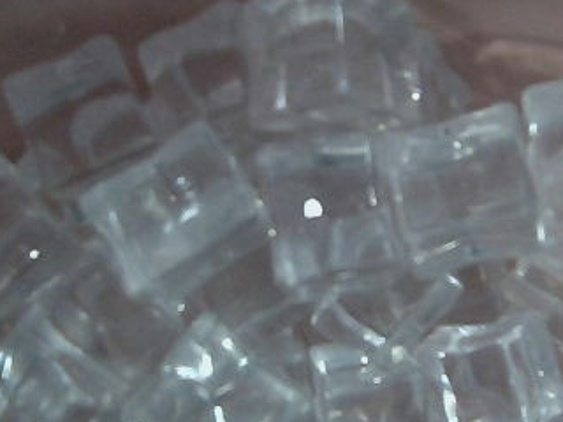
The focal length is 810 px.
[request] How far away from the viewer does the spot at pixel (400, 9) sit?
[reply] The spot at pixel (400, 9) sits about 12.7 centimetres away.
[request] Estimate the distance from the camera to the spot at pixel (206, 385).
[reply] Around 14.5 centimetres.
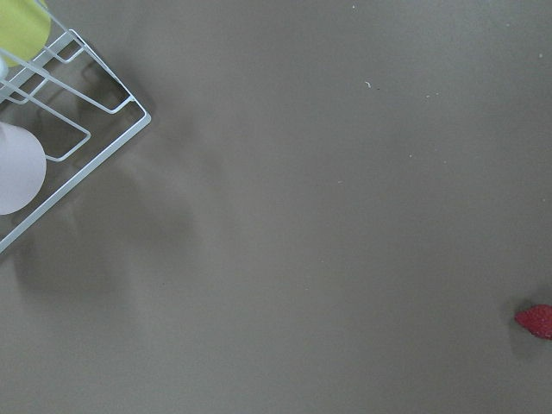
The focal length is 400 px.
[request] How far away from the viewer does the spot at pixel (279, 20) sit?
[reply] The spot at pixel (279, 20) sits about 42.7 centimetres away.
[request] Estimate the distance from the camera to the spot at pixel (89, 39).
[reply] Around 43.9 centimetres.
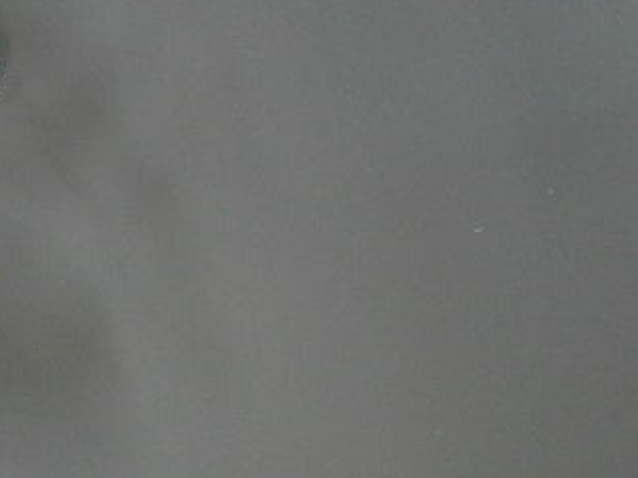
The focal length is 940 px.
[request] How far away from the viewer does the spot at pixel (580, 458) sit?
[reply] The spot at pixel (580, 458) sits about 35.6 centimetres away.
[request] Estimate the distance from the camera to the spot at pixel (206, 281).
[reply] Around 37.5 centimetres.
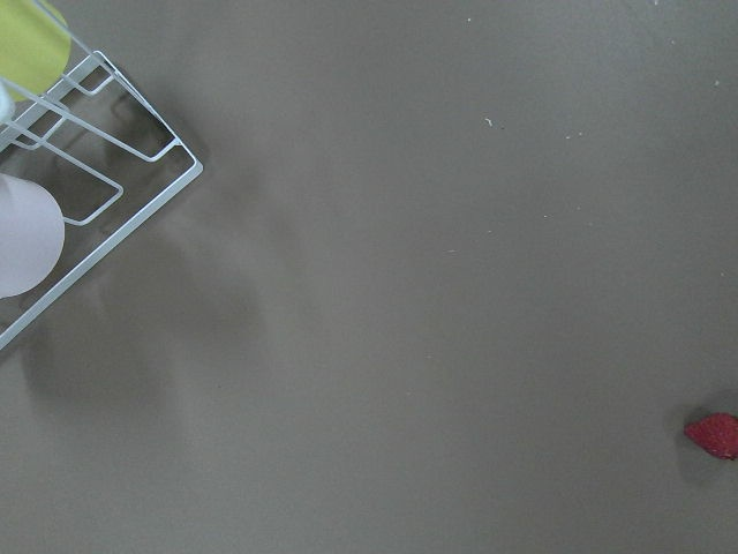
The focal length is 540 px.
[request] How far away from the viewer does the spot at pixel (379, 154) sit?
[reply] The spot at pixel (379, 154) sits about 41.9 centimetres away.
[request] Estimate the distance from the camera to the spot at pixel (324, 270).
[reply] Around 40.9 centimetres.
